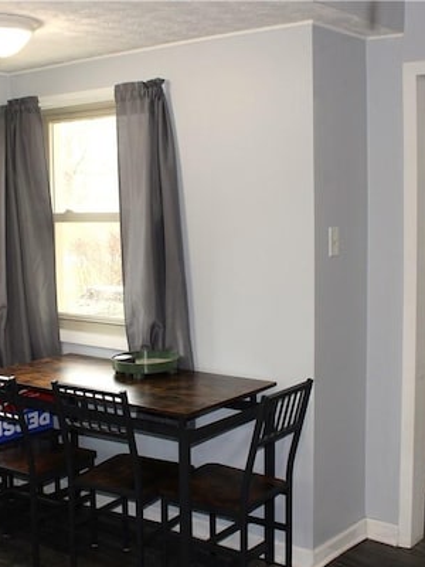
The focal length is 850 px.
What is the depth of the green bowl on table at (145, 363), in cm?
383.5
